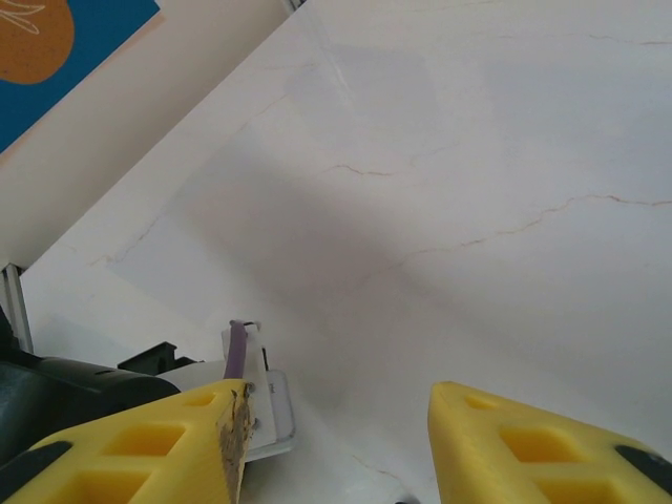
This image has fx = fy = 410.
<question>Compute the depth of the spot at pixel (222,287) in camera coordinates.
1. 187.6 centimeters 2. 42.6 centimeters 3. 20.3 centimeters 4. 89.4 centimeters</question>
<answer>2</answer>
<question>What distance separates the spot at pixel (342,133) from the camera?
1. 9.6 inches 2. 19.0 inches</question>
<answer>2</answer>
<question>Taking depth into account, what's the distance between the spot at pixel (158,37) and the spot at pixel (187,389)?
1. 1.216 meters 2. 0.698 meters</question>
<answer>2</answer>
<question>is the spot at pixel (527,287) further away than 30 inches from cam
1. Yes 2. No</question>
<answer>2</answer>
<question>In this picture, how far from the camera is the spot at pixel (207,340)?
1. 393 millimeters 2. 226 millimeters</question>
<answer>1</answer>
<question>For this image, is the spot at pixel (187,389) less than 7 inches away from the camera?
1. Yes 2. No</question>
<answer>2</answer>
